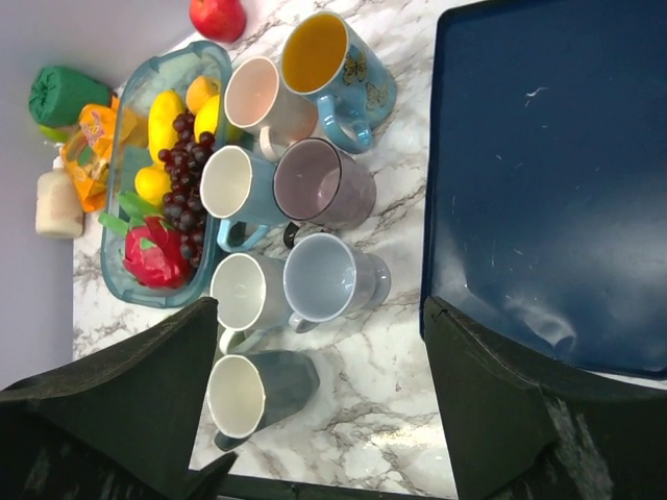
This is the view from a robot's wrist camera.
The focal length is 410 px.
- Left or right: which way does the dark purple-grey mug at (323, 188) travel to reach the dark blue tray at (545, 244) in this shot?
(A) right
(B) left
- (A) right
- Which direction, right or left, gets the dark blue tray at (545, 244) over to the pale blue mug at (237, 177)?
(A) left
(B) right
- (A) left
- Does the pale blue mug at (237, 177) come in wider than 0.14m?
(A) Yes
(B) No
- (B) No
